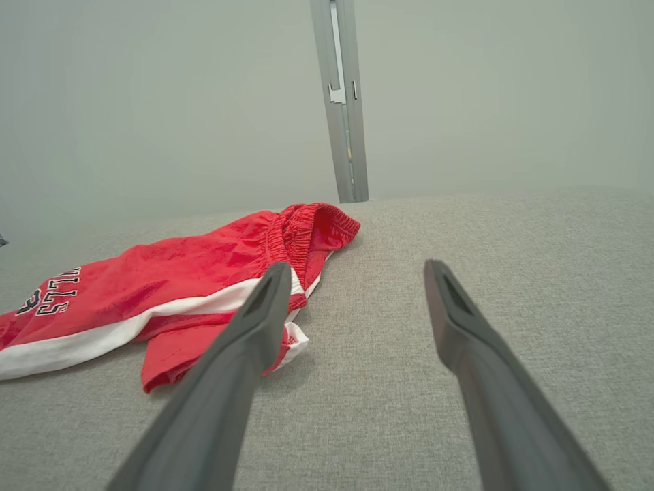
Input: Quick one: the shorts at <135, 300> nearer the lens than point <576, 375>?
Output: No
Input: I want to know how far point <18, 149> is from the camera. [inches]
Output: Approximately 32.0 inches
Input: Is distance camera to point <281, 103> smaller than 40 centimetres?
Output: No
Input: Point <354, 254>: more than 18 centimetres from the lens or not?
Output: Yes
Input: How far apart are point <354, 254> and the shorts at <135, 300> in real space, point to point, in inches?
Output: Approximately 7.9 inches
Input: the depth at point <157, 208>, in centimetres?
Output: Approximately 86.1 centimetres
